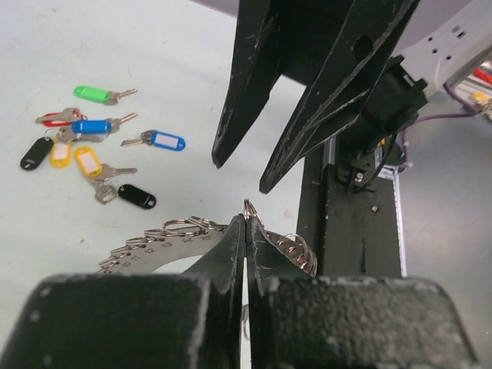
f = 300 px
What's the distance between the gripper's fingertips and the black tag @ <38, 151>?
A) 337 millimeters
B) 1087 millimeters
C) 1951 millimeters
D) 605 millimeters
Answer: A
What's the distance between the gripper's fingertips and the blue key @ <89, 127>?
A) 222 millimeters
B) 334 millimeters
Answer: B
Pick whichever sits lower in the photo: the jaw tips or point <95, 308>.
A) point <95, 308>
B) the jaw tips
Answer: A
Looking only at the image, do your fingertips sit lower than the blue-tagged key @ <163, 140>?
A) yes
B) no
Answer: A
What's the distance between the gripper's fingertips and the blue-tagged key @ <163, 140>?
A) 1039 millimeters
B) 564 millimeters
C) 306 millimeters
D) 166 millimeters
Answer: C
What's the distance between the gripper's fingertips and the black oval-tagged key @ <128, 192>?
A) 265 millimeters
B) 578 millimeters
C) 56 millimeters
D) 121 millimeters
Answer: A
